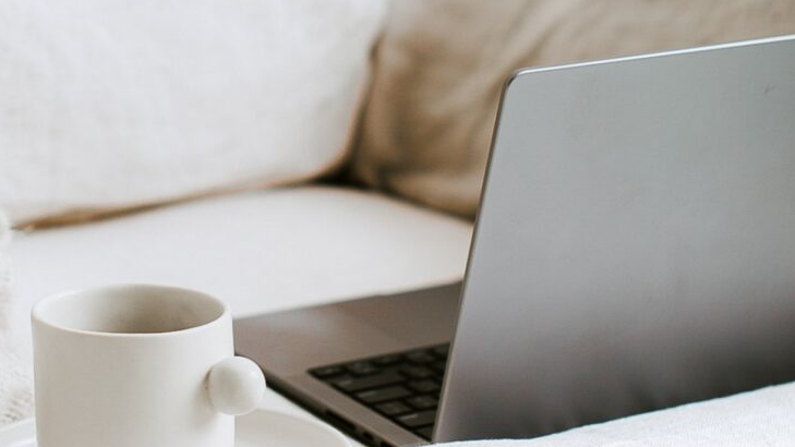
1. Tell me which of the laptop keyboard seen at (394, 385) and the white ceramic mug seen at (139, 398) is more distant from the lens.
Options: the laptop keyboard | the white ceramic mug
the laptop keyboard
